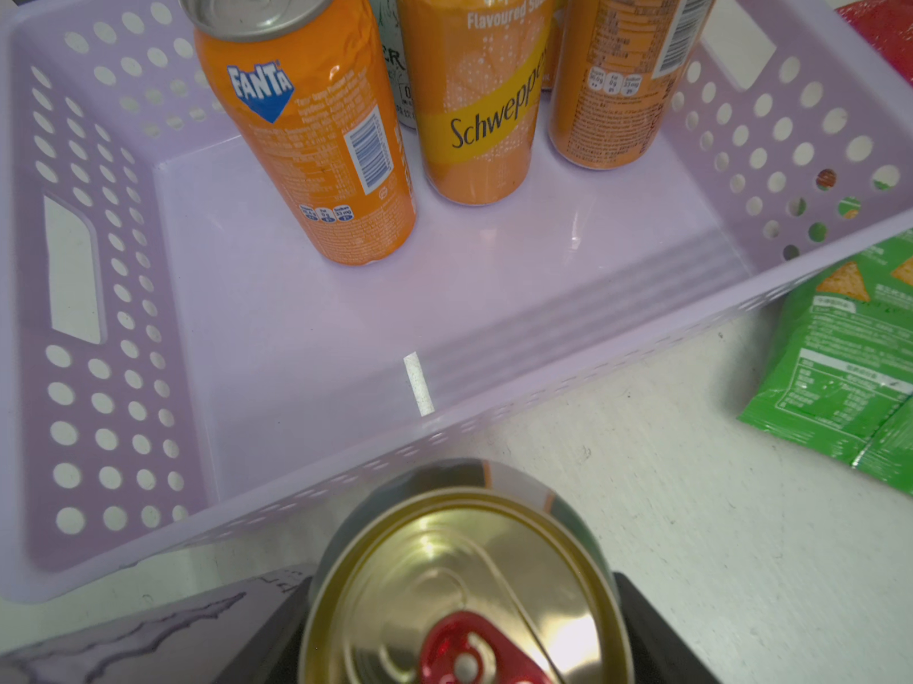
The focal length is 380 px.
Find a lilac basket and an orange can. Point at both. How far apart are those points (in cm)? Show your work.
Lilac basket: pixel (262, 374), depth ≈ 21.2 cm
Orange can: pixel (293, 65), depth ≈ 12.3 cm
Gap across the image ≈ 10.8 cm
Depth gap = 21.2 − 12.3 = 8.9 cm
Distance = √(gap across the image² + depth gap²) = √(10.8² + 8.9²) = 14.0 cm
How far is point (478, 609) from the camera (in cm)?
7.0
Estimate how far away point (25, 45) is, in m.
0.185
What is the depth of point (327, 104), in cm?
13.4
